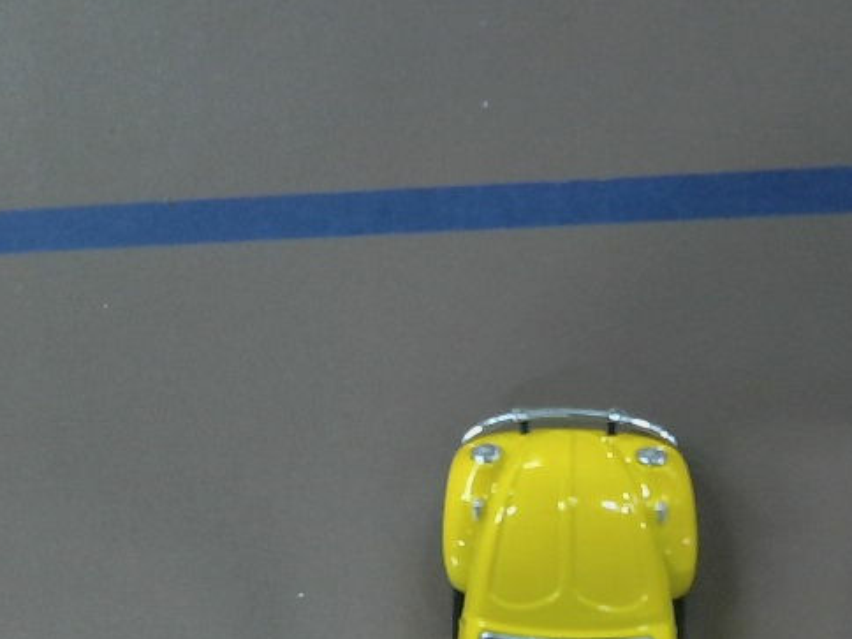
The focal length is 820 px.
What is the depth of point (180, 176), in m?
0.18
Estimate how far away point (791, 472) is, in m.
0.17
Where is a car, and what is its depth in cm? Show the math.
Position in the image: (571, 521)
Opposite edges: (448, 577), (692, 577)
Apparent span = 692 − 448 = 244 px
Actual span ≈ 4.6 cm
Depth = focal length × actual span ÷ apparent span = 820 × 4.6 ÷ 244 = 15.5 cm
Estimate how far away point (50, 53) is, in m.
0.19
